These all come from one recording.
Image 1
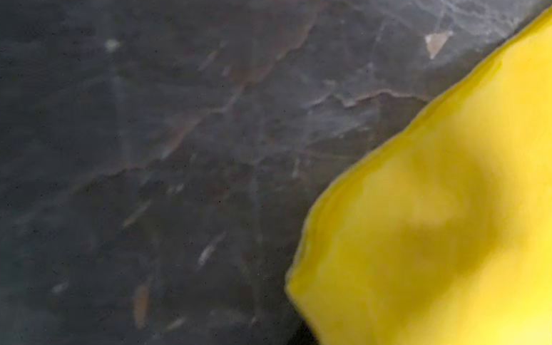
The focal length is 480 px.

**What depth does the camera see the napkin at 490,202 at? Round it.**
10 cm

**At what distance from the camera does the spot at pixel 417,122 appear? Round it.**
9 cm

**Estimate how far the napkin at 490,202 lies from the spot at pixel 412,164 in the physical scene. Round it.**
2 cm

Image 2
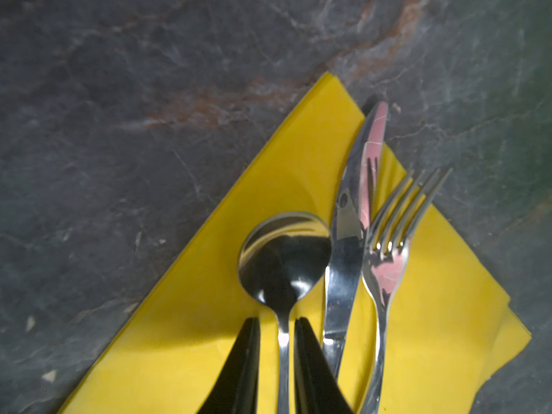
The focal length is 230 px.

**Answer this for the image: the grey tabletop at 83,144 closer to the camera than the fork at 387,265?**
yes

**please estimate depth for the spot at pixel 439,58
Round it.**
8 cm

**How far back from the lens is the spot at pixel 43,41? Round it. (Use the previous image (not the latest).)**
8 cm

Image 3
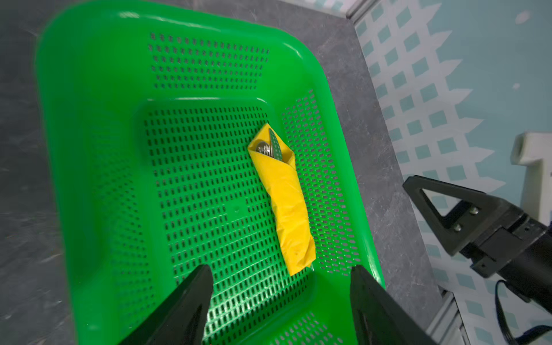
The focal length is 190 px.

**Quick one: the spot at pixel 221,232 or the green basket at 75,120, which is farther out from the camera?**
the spot at pixel 221,232

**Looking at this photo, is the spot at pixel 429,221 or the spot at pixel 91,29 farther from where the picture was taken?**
the spot at pixel 429,221

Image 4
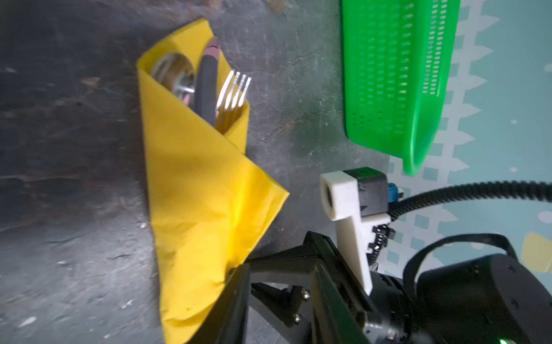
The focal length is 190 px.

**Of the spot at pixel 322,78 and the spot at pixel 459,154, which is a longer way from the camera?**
the spot at pixel 459,154

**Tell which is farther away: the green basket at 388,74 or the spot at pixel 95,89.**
the green basket at 388,74

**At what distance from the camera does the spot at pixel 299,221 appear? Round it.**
25 cm

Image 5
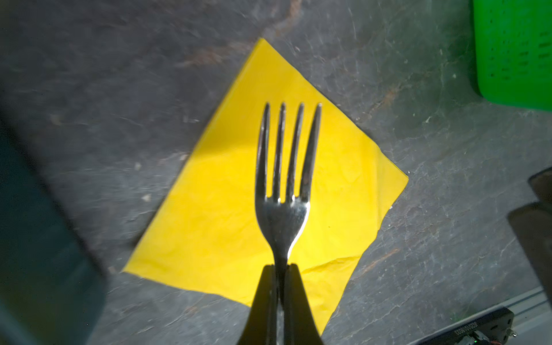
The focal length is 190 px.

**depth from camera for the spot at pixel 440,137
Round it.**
21 cm

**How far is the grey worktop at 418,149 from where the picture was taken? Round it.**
21 cm

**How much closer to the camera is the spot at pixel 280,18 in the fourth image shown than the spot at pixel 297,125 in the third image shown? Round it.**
12 cm

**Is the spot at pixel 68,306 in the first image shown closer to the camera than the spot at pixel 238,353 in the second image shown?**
no

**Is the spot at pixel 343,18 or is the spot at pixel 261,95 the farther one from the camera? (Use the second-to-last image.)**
the spot at pixel 343,18

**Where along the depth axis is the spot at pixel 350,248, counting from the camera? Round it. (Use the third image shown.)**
26 cm

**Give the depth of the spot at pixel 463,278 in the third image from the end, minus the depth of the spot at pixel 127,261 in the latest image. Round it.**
29 cm

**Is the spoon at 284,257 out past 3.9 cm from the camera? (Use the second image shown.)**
yes

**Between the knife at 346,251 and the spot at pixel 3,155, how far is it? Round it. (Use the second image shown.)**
12 cm

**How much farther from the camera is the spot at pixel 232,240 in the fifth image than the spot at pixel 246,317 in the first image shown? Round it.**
7 cm

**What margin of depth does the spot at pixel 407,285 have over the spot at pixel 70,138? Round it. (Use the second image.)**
4 cm

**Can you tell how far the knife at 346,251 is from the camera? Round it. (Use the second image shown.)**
10 cm

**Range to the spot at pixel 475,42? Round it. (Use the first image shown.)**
9 cm

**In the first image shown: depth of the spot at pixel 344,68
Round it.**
9 cm

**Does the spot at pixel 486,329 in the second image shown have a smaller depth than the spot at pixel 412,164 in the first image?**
no

